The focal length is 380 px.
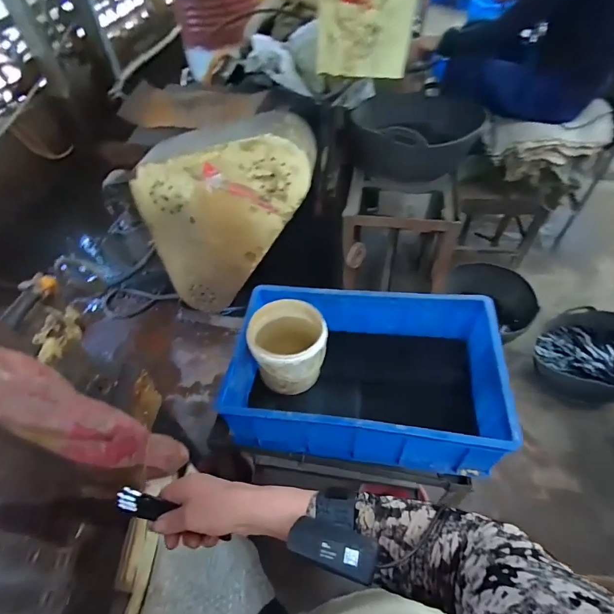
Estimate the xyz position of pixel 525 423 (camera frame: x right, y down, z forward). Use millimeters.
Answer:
(836, 456, 1466)

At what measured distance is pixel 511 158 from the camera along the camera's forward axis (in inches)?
58.56

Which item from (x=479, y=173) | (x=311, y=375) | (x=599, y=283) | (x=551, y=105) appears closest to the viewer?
(x=311, y=375)

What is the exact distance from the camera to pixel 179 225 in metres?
1.389

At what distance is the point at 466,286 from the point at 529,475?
2.946 feet

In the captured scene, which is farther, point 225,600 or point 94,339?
point 94,339

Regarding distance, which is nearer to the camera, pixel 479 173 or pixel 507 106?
pixel 507 106

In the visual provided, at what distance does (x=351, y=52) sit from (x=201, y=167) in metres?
0.493

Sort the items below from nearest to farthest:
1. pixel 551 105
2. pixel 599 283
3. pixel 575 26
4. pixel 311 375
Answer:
pixel 311 375 < pixel 575 26 < pixel 551 105 < pixel 599 283

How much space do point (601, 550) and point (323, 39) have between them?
160.1 centimetres

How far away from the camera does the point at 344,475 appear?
3.751 ft

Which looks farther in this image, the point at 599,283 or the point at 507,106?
the point at 599,283

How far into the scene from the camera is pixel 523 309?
1.574m

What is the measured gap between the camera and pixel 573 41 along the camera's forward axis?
1343 mm

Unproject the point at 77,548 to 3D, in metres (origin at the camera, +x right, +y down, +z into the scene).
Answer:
(-0.374, 0.393, 0.560)

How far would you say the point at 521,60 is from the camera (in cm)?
140.1

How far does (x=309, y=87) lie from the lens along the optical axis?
3.993 ft

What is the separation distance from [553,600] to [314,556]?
0.513 ft

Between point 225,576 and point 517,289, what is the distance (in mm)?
1526

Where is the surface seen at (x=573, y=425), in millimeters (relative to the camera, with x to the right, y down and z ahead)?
(1027, 467, 1483)

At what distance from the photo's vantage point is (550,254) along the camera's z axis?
2087 mm

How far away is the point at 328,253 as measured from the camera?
59.50 inches

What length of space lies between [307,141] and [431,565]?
1078 mm
